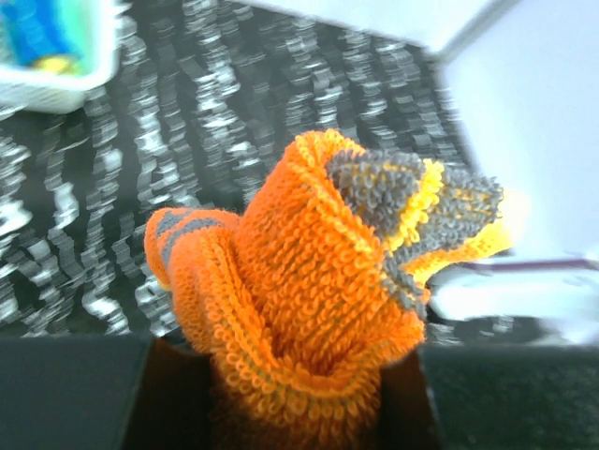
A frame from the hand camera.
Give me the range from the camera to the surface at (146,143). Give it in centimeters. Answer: 49.0 centimeters.
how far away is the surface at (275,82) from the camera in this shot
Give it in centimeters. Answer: 62.8 centimeters.
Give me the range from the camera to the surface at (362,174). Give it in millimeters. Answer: 87 millimeters.
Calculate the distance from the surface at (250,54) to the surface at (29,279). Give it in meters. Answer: 0.470 meters.
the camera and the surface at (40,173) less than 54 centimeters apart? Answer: Yes.
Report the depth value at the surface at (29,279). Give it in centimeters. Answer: 38.4 centimeters.
